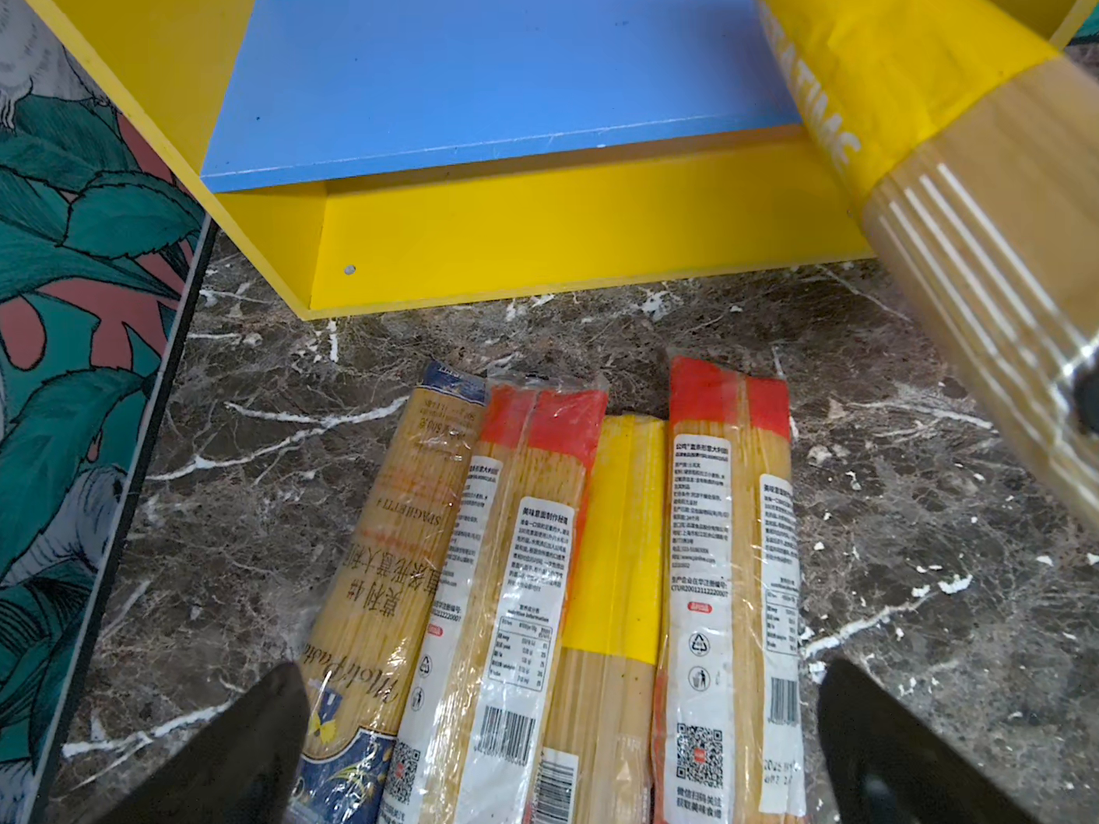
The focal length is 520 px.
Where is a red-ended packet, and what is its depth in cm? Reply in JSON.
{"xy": [725, 744], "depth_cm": 25.8}
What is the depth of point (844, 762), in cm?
8.9
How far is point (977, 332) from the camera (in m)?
0.17
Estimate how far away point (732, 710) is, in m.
0.26
